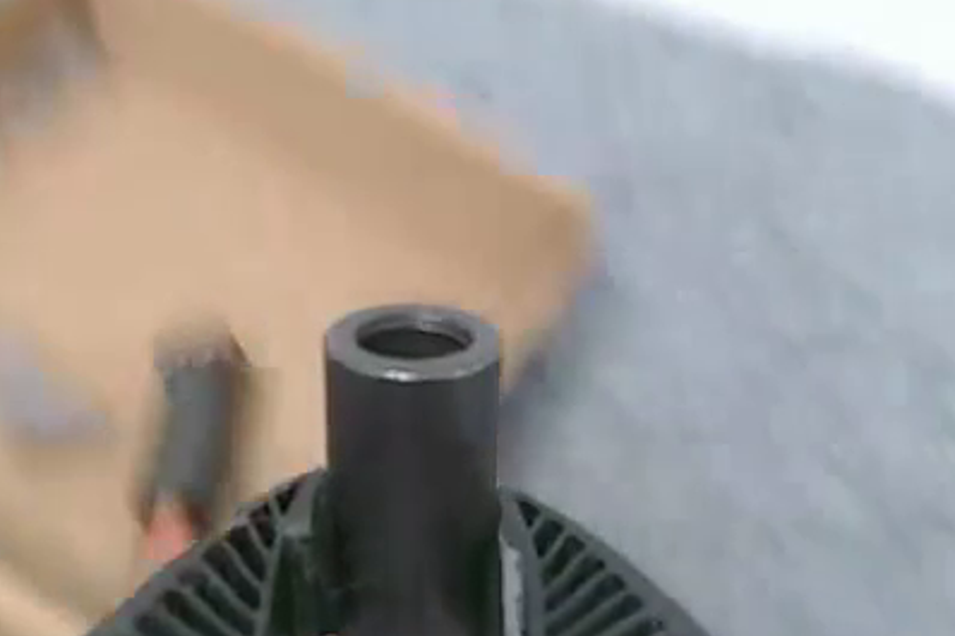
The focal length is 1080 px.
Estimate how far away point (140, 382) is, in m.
0.265
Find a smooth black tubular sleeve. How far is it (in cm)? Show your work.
Position in the image: (411, 433)
Opposite edges: (322, 487), (497, 486)
Size in the image = sqrt((497 - 322)**2 + (487 - 486)**2) = 175 px
Physical size ~ 1.9 cm
Distance from the camera = focal length * physical size / size in the image = 1080 * 1.9 / 175 = 11.7 cm
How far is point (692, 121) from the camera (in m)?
0.420
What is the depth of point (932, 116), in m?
0.452
